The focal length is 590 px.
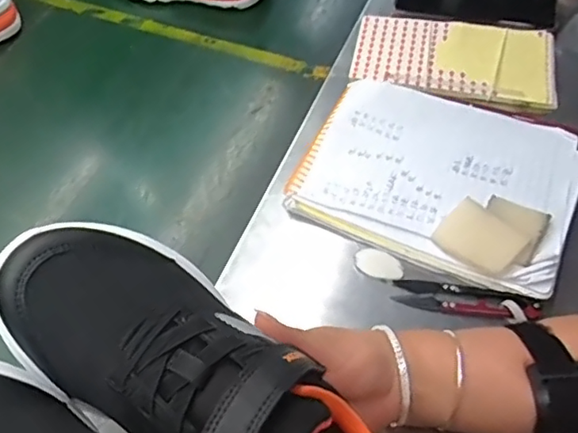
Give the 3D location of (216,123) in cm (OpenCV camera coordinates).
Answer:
(-7.3, -9.3, 58.7)

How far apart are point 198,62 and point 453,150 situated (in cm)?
29.3

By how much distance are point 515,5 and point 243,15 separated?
0.33m

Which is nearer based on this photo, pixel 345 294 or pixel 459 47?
pixel 345 294

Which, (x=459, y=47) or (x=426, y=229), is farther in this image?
(x=459, y=47)

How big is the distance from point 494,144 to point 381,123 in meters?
0.10

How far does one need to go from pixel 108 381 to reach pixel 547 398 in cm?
25.3

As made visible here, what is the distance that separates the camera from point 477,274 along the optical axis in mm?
454

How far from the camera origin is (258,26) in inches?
28.72

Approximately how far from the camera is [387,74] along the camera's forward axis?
0.59 meters

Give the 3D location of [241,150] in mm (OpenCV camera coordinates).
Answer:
(-47, -66, 582)

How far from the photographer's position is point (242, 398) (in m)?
0.23

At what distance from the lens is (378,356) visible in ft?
1.14

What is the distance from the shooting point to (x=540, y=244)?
1.542 ft

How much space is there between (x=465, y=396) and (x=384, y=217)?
6.66 inches

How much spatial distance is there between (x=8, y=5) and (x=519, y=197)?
23.60 inches

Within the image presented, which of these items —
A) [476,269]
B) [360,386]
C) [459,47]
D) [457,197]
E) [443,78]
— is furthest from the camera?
[459,47]

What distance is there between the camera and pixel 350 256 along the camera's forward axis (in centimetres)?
47.3

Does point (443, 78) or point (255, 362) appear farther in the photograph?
point (443, 78)

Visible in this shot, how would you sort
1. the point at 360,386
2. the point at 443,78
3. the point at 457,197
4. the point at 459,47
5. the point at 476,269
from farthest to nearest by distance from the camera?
the point at 459,47 → the point at 443,78 → the point at 457,197 → the point at 476,269 → the point at 360,386

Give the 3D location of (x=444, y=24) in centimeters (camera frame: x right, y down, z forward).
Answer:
(16.2, -20.1, 63.0)

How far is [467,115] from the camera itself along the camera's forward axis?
0.54m

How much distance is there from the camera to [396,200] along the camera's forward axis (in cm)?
49.7
